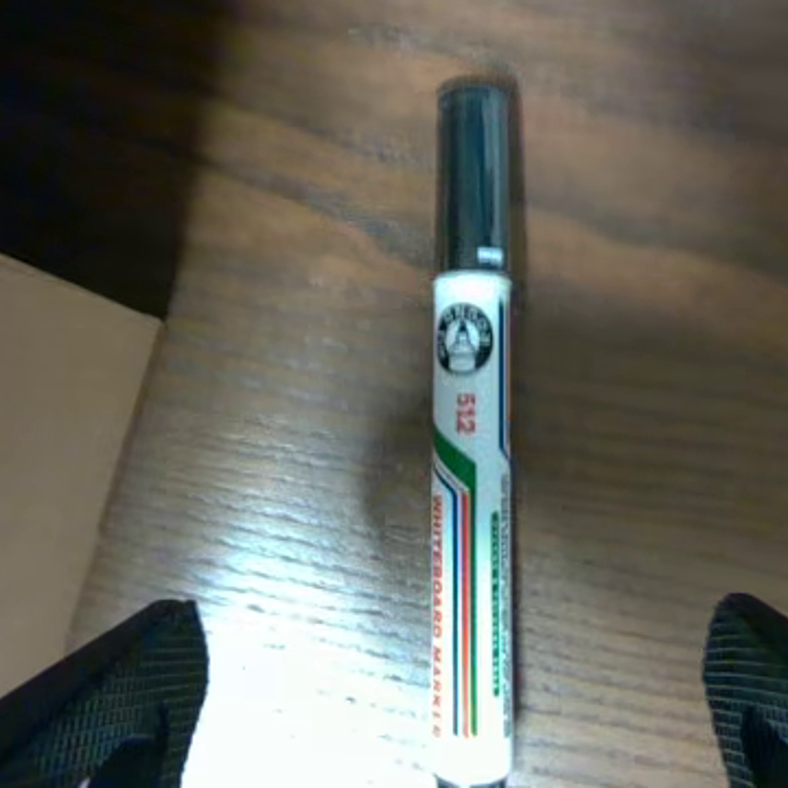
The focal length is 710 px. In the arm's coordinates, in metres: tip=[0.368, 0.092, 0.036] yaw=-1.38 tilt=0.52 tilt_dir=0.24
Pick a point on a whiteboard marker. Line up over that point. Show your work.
Whiteboard marker: pixel (471, 438)
Where the gripper would land: (453, 602)
Error right in the picture: about 0.004 m
Error up in the picture: about 0.029 m
Picture right, in the arm's axes = (cos(yaw), sin(yaw)) = (cos(-1.38), sin(-1.38)) = (0.190, -0.982)
Picture up, in the arm's axes = (-sin(yaw), cos(yaw)) = (0.982, 0.190)
Move = error right * picture right + error up * picture up = 0.004 * (0.190, -0.982) + 0.029 * (0.982, 0.190) = (0.029, 0.002) m
New position = tip + move = (0.368, 0.092) + (0.029, 0.002) = (0.397, 0.094) m
Distance to move = sqrt(0.029^2 + 0.002^2) = 0.029 m
Already lined up (within 0.02 m)? 0.029 >= 0.02, so no
